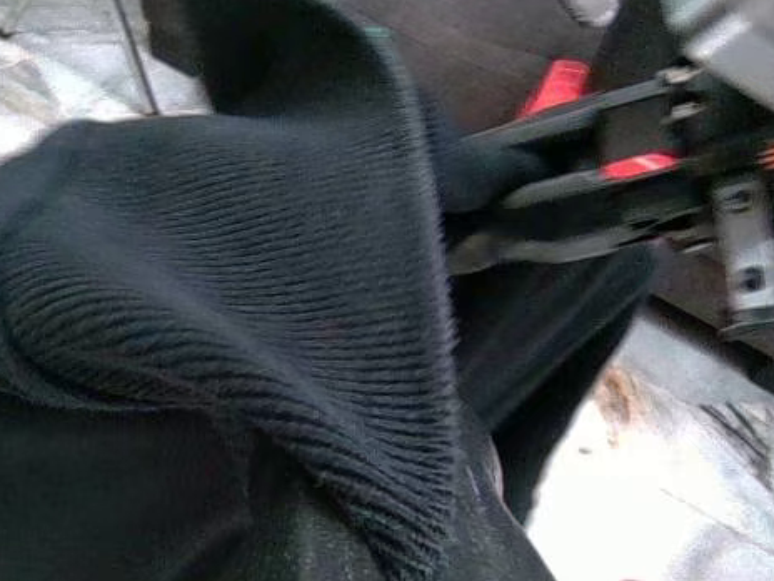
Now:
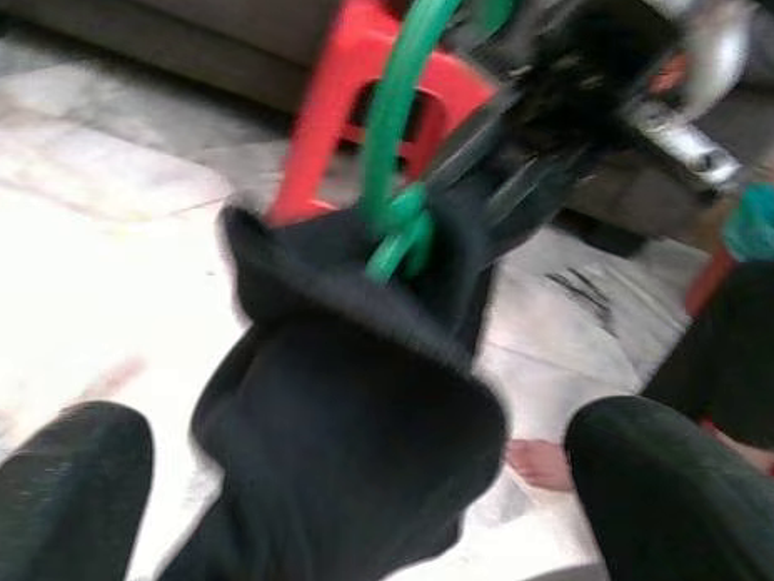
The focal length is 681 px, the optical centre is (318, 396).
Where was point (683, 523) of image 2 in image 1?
on the gripper
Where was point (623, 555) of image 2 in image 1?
on the gripper
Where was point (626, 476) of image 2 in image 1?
on the gripper
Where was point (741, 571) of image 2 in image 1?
on the gripper
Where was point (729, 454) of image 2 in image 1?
on the gripper
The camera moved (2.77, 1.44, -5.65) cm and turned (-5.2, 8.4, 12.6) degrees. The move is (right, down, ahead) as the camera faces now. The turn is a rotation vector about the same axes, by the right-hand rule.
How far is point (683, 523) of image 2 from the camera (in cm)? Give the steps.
In image 1: it moves with the camera, so can't triangulate
Estimated depth ≈ 7.5 cm
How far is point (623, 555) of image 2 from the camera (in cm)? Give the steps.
In image 1: it moves with the camera, so can't triangulate
Estimated depth ≈ 8.9 cm
